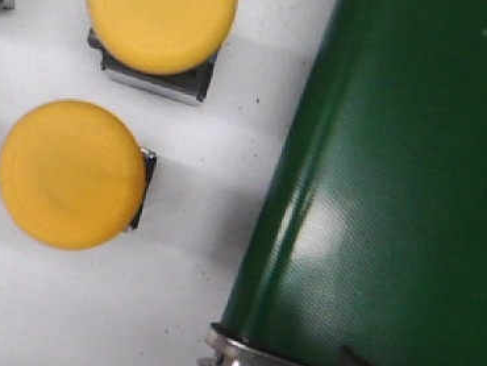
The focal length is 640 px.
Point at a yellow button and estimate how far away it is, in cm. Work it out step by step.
Position in the image: (162, 24)
Edge pixels: (92, 26), (230, 26)
Size in pixels = 230 − 92 = 138 px
Actual size ≈ 3.5 cm
Distance from the camera = focal length × actual size / size in pixels = 640 × 3.5 / 138 = 16.2 cm
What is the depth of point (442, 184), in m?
0.172
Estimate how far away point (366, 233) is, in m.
0.173
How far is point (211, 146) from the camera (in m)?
0.238
